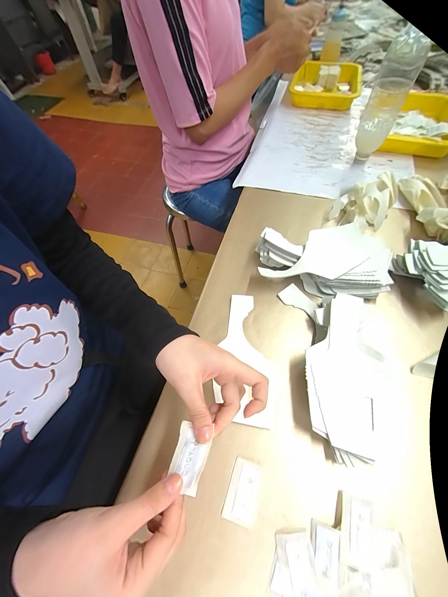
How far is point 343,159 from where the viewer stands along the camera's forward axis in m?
0.53

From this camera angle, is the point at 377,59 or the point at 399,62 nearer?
the point at 399,62

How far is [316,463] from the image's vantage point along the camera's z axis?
0.871 feet

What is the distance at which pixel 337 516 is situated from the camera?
237 mm

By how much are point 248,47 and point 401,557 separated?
3.125ft

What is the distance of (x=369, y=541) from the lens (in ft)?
0.73

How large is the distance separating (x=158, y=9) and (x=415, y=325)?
68.1 centimetres

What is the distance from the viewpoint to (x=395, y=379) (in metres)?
0.29

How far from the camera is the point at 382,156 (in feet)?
1.69

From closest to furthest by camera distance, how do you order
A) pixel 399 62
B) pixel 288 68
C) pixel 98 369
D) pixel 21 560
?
pixel 21 560 → pixel 98 369 → pixel 399 62 → pixel 288 68

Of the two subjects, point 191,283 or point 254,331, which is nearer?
point 254,331

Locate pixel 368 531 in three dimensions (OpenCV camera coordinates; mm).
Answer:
(144, 232, 228)

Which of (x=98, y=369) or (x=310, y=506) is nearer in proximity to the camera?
(x=310, y=506)

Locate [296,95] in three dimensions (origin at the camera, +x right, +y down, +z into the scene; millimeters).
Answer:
(188, -528, 595)

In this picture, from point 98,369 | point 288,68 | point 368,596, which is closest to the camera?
point 368,596

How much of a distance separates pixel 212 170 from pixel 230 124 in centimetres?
11.8

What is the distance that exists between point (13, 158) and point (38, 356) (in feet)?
0.60

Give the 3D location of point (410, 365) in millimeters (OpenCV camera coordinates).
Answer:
(248, 90, 306)

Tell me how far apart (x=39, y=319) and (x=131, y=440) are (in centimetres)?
26.2

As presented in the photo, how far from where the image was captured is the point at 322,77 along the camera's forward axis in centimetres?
61.6

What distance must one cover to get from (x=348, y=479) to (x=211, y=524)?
0.16 m

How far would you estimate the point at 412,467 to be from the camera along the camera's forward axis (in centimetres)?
25.7

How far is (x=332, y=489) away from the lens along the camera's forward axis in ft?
0.83
